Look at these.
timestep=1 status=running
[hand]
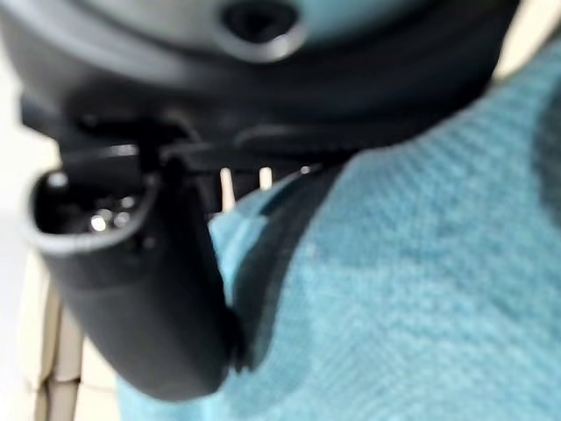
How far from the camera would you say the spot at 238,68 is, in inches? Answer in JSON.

{"answer_in": 1.8}

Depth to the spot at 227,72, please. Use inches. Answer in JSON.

{"answer_in": 1.8}

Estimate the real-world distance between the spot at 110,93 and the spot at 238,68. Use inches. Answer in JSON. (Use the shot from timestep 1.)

{"answer_in": 0.9}

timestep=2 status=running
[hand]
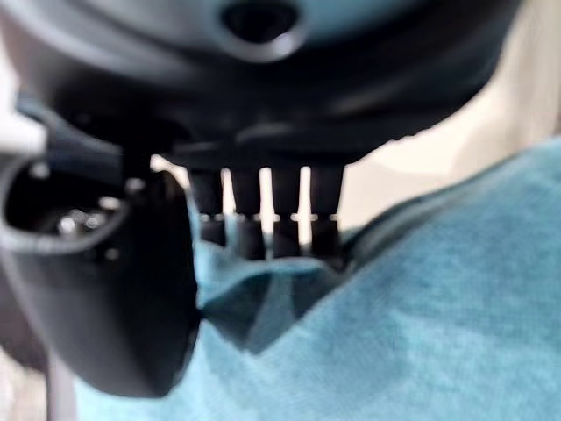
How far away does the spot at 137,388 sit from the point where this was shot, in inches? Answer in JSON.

{"answer_in": 3.1}

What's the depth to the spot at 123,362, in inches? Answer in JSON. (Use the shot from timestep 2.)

{"answer_in": 2.8}

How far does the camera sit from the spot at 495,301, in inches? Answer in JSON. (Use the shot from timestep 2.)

{"answer_in": 2.9}

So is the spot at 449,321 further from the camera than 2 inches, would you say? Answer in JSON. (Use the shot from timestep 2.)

{"answer": true}

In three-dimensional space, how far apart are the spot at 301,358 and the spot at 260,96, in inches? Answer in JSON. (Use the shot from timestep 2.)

{"answer_in": 3.0}

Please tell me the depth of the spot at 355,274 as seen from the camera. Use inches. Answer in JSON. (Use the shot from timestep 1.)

{"answer_in": 2.4}

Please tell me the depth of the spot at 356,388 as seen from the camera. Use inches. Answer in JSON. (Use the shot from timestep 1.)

{"answer_in": 2.5}

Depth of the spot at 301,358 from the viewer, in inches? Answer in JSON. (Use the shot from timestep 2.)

{"answer_in": 3.3}

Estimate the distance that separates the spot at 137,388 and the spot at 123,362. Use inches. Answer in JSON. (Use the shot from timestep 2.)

{"answer_in": 0.5}

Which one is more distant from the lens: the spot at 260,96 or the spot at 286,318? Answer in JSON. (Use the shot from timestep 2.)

{"answer": "spot at 286,318"}

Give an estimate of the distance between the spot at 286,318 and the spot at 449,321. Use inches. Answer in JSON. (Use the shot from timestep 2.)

{"answer_in": 1.9}

